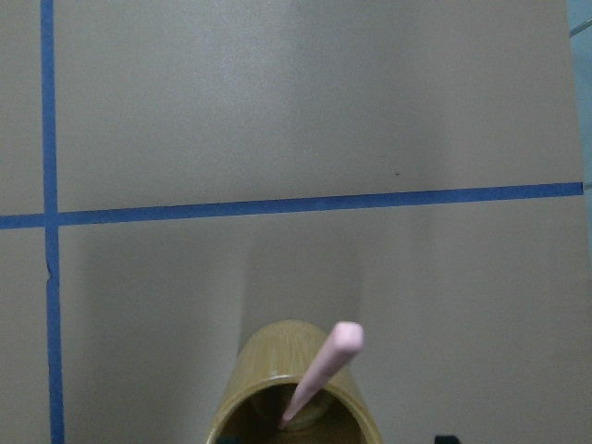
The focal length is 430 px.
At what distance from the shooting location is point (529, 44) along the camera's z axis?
32.7 centimetres

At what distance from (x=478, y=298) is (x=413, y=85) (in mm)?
168

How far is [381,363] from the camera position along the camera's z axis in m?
0.316

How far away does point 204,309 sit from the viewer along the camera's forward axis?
1.040ft

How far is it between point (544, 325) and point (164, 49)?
1.159ft

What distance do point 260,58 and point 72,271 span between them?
0.213 metres

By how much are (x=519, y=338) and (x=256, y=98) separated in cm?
26.6

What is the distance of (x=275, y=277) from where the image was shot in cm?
31.9

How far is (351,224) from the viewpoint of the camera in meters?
0.321

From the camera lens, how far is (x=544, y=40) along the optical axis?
1.075 ft

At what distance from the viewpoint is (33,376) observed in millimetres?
314

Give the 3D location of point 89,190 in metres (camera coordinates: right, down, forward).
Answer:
(-0.156, -0.023, 0.320)

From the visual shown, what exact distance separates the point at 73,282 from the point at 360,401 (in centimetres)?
23.4

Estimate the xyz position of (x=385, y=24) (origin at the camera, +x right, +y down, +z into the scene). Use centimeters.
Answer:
(6.8, -15.0, 32.8)

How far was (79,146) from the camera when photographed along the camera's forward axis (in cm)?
32.2

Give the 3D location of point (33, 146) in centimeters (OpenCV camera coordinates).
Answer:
(-19.9, -5.6, 32.2)

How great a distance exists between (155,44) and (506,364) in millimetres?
357

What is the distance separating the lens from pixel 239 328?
1.039 ft
